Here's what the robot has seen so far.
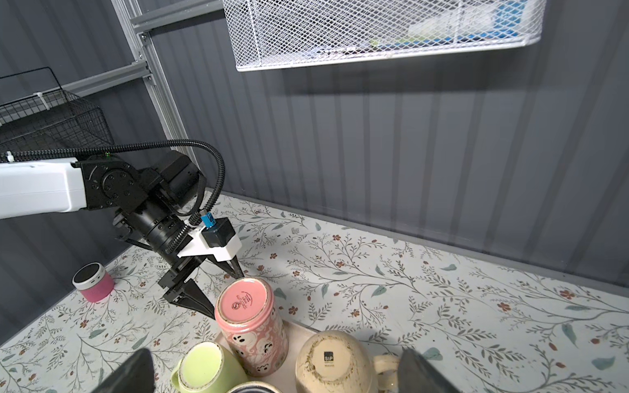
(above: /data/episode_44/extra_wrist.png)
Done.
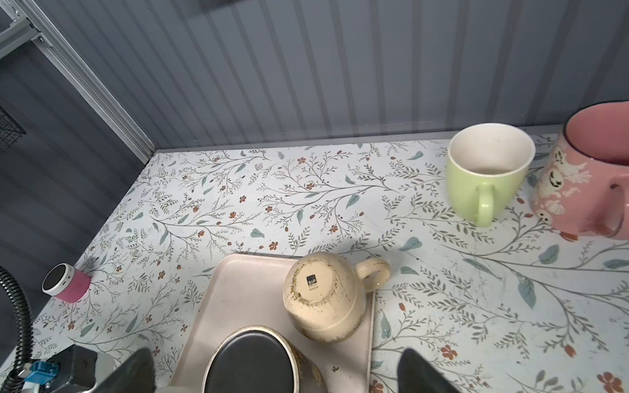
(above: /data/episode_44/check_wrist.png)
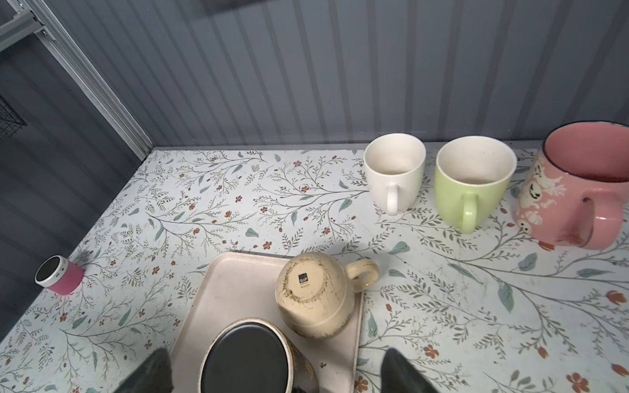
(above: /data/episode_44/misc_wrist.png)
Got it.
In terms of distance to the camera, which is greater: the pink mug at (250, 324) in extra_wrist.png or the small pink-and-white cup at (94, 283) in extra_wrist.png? the small pink-and-white cup
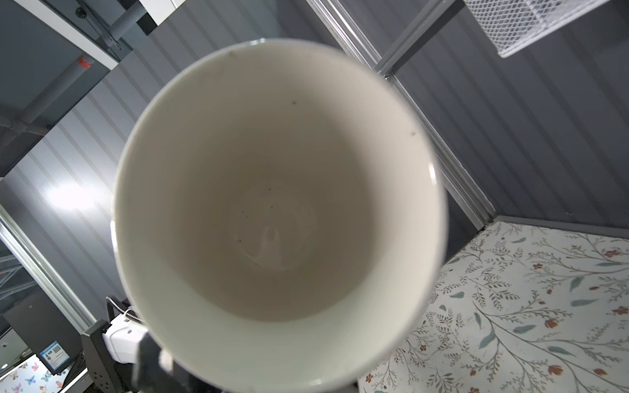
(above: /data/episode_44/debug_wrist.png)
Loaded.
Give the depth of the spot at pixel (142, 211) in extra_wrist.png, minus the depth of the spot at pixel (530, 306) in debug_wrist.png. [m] -0.131 m
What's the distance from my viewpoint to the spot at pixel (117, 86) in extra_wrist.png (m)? 0.669 m
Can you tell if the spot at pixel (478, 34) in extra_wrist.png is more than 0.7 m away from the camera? no
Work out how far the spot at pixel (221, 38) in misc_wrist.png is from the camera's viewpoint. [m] 0.516 m
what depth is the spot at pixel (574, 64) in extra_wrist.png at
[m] 0.382 m
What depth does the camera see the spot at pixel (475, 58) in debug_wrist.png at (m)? 0.542 m
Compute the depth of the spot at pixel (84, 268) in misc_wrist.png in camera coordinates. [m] 0.543 m
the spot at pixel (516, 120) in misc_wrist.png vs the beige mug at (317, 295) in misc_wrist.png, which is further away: the spot at pixel (516, 120) in misc_wrist.png
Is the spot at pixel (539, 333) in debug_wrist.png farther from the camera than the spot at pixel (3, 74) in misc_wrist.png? no
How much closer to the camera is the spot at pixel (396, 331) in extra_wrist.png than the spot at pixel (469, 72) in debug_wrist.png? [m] 0.131 m
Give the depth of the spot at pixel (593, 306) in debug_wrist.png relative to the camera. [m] 0.431 m
